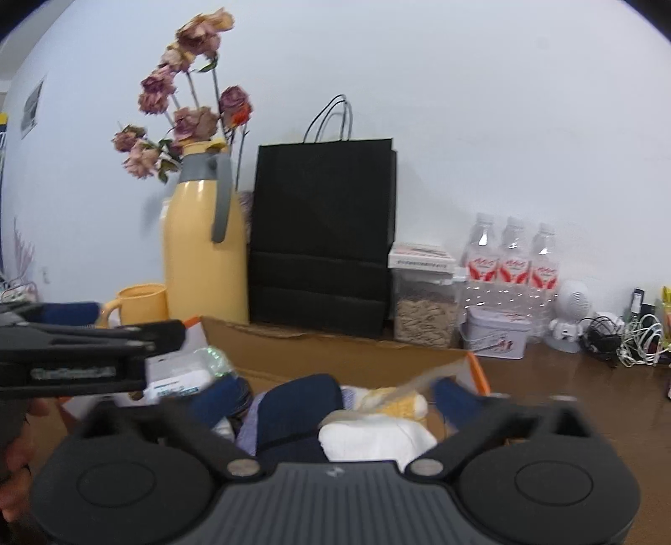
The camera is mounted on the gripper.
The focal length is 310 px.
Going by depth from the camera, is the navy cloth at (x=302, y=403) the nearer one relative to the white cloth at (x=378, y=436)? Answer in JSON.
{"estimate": false}
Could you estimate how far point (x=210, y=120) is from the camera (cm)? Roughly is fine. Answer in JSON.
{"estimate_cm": 43}
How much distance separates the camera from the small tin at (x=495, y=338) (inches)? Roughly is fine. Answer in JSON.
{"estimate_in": 18}
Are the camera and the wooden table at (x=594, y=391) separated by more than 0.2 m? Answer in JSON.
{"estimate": true}
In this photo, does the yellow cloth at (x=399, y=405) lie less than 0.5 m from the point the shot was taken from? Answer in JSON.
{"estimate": true}
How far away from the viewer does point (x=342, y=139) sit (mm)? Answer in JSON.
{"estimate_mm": 560}
